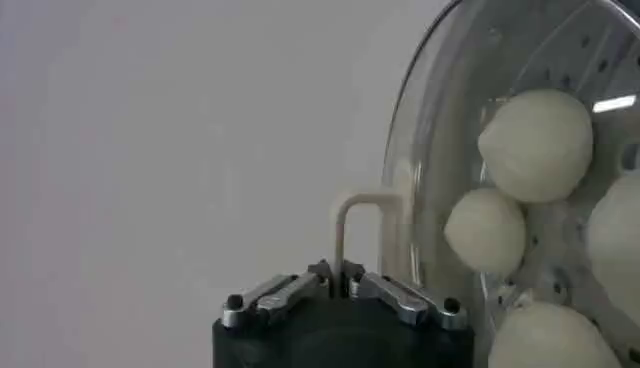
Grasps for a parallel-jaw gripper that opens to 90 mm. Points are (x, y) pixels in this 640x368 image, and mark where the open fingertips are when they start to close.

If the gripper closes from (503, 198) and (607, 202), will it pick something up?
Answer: No

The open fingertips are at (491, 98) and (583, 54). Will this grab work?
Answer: No

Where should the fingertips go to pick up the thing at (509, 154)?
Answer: [[534, 84], [534, 210]]

